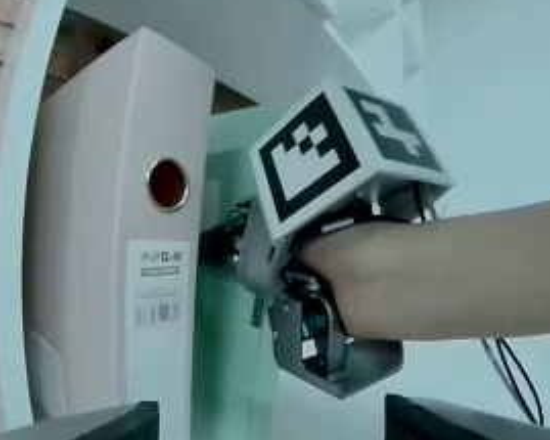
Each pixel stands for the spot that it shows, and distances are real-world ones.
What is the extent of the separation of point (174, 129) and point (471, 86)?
1333mm

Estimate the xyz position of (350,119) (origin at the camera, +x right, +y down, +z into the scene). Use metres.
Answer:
(0.035, -0.047, 0.139)

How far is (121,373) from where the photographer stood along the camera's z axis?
0.141 metres

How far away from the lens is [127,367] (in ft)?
0.466

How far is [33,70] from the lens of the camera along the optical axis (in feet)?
0.440

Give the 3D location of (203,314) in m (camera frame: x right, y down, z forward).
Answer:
(-0.060, 0.078, 0.246)

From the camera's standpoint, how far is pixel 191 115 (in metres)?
0.173

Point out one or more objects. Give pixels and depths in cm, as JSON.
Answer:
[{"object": "binder", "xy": [123, 277], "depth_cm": 14.1}, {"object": "folder", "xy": [232, 391], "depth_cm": 23.3}]

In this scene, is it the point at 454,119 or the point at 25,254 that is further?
the point at 454,119

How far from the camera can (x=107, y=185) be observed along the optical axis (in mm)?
146

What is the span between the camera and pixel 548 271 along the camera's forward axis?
0.098m

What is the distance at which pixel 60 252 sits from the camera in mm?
176

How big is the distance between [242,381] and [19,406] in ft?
0.527

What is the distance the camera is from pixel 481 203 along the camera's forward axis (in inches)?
41.01

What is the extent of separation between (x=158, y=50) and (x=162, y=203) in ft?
0.276

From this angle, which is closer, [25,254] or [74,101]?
[74,101]

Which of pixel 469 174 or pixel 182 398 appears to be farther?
pixel 469 174

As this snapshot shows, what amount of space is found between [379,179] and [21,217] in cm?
17.7
